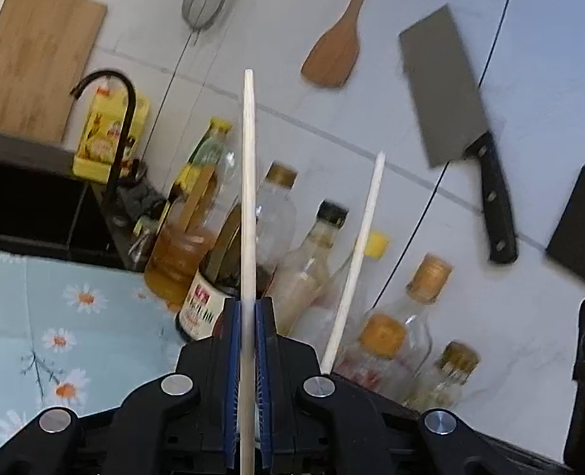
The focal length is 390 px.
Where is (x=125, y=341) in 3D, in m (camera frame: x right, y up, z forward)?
(-0.201, -0.131, 0.437)

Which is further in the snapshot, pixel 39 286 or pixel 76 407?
pixel 39 286

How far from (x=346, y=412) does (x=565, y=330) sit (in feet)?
1.032

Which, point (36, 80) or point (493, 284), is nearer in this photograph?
point (493, 284)

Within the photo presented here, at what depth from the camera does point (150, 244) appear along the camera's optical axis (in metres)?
0.633

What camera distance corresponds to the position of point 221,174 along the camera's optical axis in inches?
21.11

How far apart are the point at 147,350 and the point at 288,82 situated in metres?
0.449

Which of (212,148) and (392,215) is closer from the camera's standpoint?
(392,215)

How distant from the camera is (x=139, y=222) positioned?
0.709 m

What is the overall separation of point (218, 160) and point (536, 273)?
427 mm

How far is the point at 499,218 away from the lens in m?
0.324

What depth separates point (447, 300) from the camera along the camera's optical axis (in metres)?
0.369

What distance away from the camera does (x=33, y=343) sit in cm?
34.7

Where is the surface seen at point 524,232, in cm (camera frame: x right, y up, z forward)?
(21.8, 0.1, 32.0)

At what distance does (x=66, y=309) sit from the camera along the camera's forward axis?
427 mm

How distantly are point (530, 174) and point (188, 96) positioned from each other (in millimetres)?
762

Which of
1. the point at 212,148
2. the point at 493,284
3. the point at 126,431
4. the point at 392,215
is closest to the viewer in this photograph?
the point at 126,431

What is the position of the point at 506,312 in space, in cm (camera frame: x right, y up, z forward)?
(20.2, -7.2, 32.3)

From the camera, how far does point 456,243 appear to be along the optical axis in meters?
0.372

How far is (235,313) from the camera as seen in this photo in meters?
0.112

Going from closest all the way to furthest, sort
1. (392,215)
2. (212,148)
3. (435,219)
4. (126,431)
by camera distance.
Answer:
1. (126,431)
2. (435,219)
3. (392,215)
4. (212,148)

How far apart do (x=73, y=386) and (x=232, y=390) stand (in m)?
0.344

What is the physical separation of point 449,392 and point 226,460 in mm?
306
